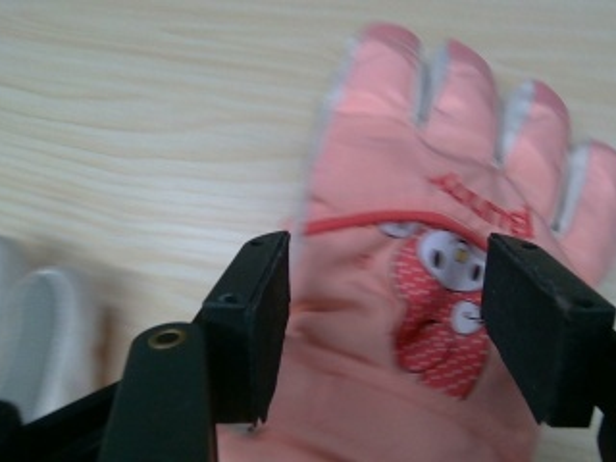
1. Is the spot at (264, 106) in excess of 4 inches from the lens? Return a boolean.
True
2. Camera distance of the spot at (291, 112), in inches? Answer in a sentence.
Looking through the camera, the spot at (291, 112) is about 7.7 inches away.
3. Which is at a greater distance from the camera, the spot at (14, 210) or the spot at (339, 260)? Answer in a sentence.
Comparing the spot at (339, 260) and the spot at (14, 210), the more distant object is the spot at (14, 210).
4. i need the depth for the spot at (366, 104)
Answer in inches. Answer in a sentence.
The z-distance from the camera to the spot at (366, 104) is 6.4 inches.
